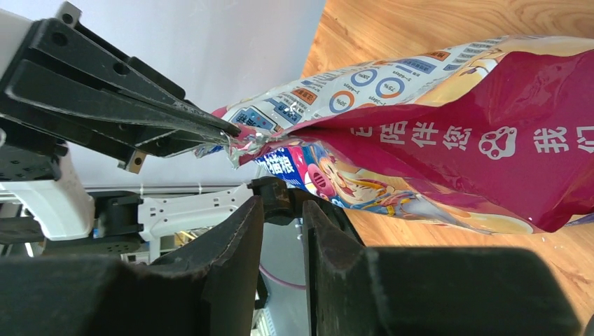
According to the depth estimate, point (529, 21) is 11.6 in from the camera.
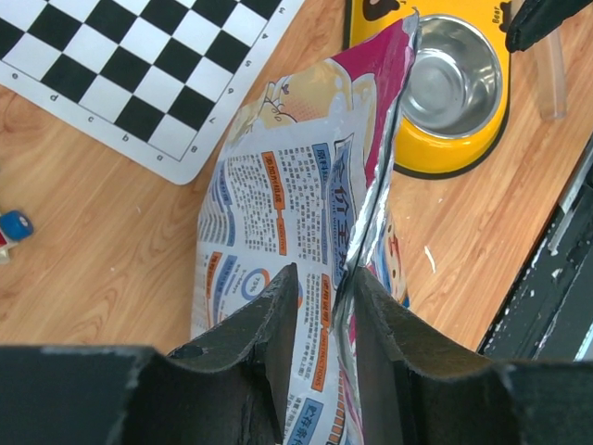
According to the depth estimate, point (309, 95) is 8.4 in from the camera.
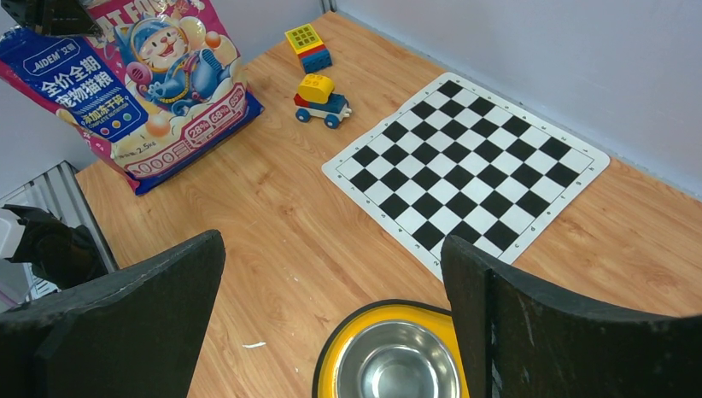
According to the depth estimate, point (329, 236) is 22.8 in from the camera.
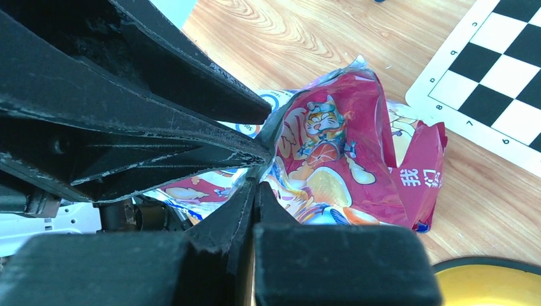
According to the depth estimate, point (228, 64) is 20.2 in from the camera.
